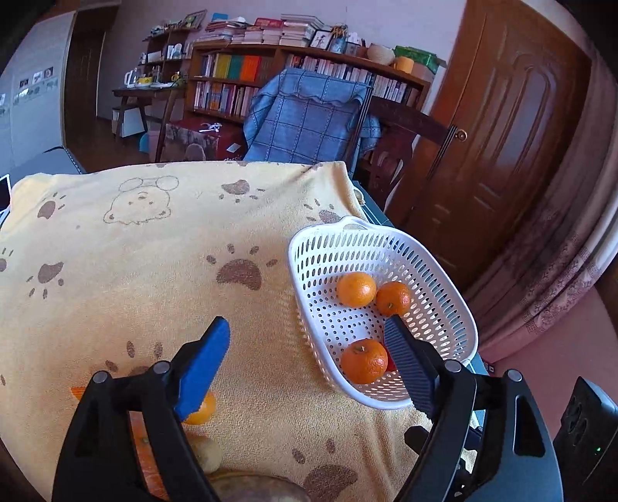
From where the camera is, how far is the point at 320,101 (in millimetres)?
894

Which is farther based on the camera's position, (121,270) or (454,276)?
(454,276)

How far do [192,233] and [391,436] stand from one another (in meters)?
0.296

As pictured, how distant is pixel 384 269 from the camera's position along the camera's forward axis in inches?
10.58

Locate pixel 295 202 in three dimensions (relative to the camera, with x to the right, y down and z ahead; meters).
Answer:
(-0.017, -0.075, 0.341)

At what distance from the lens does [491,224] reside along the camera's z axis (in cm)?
108.8

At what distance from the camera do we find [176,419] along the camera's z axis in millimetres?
48

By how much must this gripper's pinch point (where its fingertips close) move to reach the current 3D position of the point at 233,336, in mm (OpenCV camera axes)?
(-63, 35, 58)

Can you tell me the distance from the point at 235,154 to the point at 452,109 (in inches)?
49.36

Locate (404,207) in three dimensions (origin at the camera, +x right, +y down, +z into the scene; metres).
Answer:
(0.589, -0.287, 1.333)

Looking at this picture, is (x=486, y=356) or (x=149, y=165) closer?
(x=149, y=165)

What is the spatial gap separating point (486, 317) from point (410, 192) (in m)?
0.857

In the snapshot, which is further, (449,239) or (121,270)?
(449,239)

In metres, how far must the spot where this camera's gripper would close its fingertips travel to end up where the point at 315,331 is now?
0.014

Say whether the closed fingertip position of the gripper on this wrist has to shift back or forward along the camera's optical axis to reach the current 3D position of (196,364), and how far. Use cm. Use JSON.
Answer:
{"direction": "back", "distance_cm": 5.6}

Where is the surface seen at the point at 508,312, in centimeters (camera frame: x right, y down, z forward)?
(100.4, 28.7, 84.4)

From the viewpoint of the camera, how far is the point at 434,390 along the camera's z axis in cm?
6.3

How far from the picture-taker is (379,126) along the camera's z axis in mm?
890

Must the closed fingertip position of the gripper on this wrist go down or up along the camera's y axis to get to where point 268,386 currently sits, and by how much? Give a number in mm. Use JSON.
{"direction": "down", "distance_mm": 71}

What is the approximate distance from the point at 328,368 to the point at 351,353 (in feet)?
0.210

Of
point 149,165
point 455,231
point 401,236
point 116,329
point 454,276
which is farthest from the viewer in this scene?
point 454,276

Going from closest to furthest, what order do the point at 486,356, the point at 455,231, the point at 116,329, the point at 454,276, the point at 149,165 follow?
the point at 116,329
the point at 149,165
the point at 486,356
the point at 455,231
the point at 454,276

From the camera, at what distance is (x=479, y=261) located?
122.2cm

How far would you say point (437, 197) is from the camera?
121.0cm

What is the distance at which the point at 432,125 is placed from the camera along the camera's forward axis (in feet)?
2.483

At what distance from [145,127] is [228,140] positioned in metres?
1.989

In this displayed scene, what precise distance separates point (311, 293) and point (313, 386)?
0.095 meters
